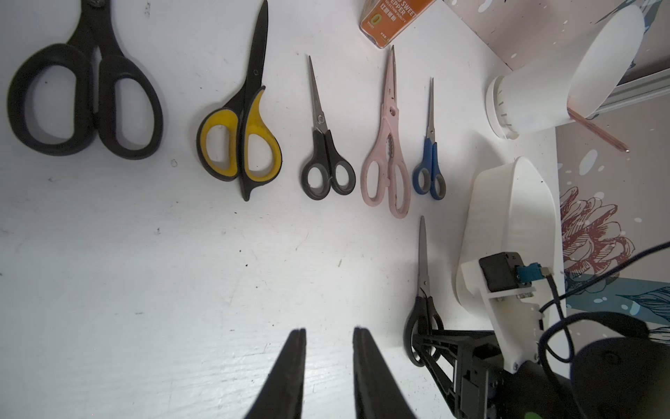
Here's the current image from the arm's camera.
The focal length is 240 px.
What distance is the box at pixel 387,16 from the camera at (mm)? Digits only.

264

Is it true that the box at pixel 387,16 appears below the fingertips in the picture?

no

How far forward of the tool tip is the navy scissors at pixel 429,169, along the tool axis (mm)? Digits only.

247

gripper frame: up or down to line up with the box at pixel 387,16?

up

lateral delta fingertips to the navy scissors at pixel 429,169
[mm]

right: 136

